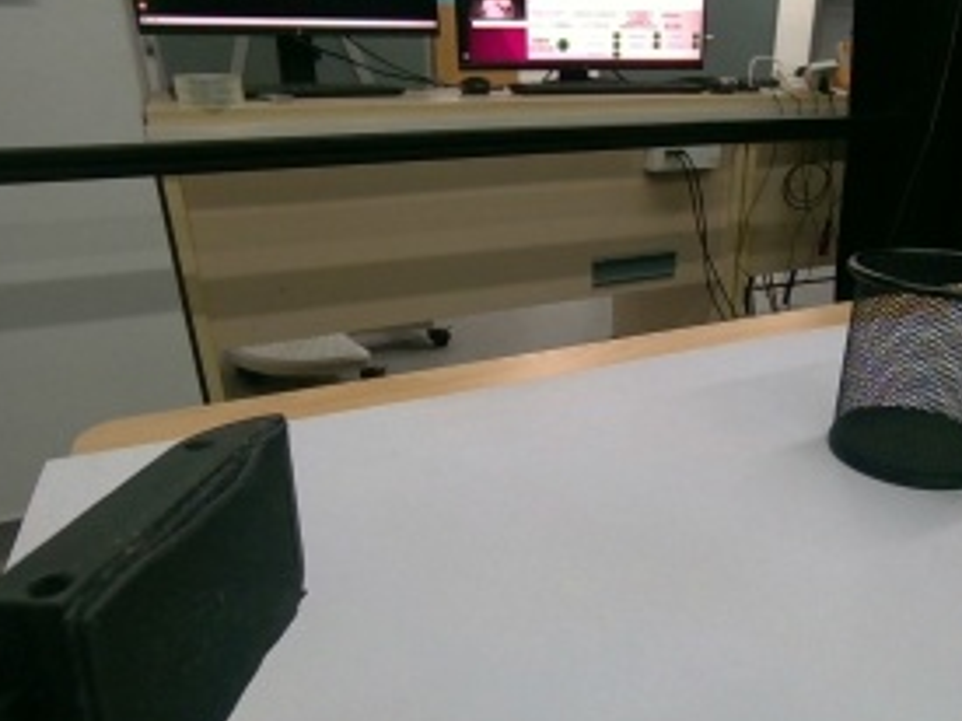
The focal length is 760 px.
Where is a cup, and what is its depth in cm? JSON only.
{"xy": [942, 299], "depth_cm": 33.0}
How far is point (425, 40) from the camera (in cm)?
188.1
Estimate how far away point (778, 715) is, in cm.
23.9
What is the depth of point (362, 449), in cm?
40.5
